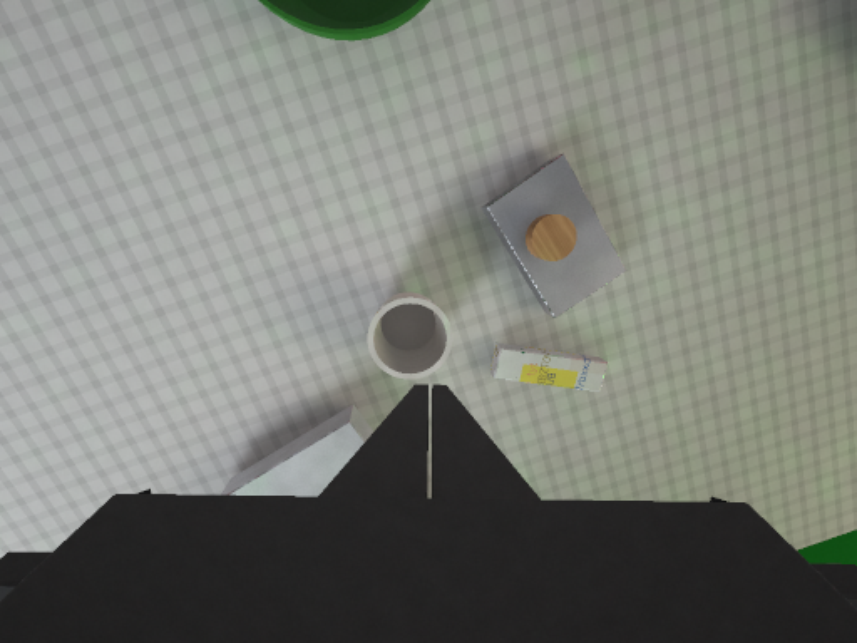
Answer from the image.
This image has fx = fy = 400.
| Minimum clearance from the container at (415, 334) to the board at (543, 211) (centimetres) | 4.8 |
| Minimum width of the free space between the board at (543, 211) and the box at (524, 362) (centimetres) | 2.1 |
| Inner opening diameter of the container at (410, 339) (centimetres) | 3.5 |
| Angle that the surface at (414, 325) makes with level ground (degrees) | 0 |
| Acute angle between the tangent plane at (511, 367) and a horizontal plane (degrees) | 0 |
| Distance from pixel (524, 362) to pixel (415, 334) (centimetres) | 6.3 |
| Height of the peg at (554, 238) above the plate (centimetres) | 1.0 |
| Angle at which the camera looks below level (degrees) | 75 |
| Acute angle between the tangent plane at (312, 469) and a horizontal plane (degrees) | 0 |
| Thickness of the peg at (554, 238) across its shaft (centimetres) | 2.3 |
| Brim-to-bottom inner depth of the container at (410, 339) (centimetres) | 2.9 |
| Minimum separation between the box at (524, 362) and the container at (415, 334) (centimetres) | 3.3 |
